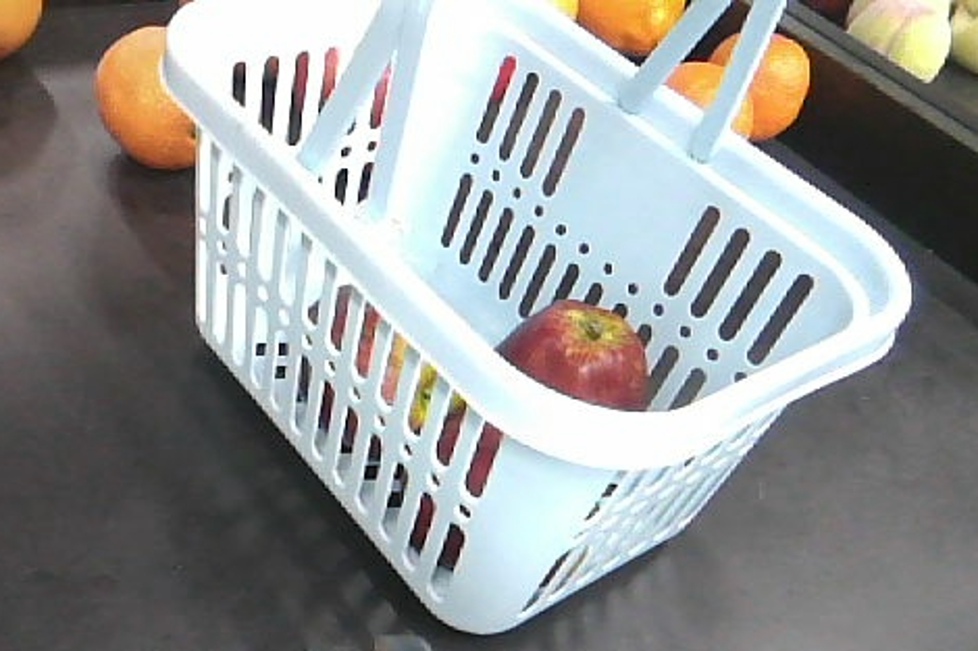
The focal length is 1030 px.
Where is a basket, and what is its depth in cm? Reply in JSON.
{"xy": [425, 171], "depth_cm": 56.5}
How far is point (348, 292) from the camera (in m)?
0.410
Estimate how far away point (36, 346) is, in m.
0.515
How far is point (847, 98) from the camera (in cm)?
77.4
